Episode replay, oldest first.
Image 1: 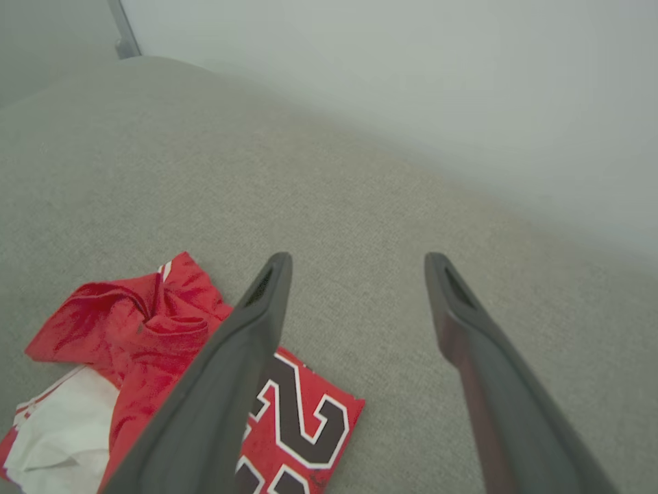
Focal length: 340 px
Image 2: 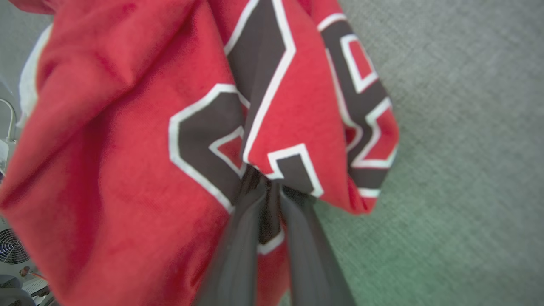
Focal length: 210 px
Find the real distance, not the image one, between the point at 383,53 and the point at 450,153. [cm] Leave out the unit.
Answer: 4.0
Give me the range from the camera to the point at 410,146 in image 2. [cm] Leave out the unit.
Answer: 6.9
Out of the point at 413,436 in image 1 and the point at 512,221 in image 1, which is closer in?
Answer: point at 413,436 in image 1
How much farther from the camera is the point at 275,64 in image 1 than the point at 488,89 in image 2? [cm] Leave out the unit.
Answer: 63.8
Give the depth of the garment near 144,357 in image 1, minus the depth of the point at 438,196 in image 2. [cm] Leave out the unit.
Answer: 16.4
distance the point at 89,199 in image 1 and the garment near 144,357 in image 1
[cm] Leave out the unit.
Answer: 23.3
